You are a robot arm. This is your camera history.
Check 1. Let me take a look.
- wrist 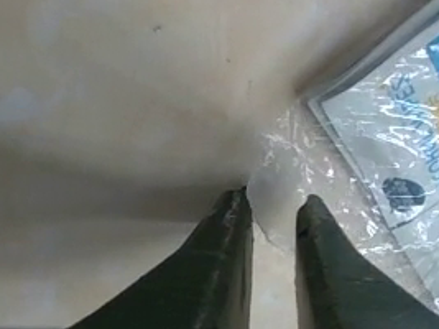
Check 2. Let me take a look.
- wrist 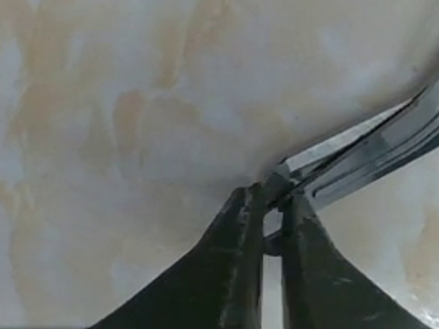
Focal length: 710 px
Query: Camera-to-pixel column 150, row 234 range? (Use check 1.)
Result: It's 14.8 centimeters away.
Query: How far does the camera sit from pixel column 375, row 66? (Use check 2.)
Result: Looks like 14.1 centimeters.
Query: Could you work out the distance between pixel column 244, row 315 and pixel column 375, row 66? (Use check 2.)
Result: Somewhere around 7.1 centimeters.
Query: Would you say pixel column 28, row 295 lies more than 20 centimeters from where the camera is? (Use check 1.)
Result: No.
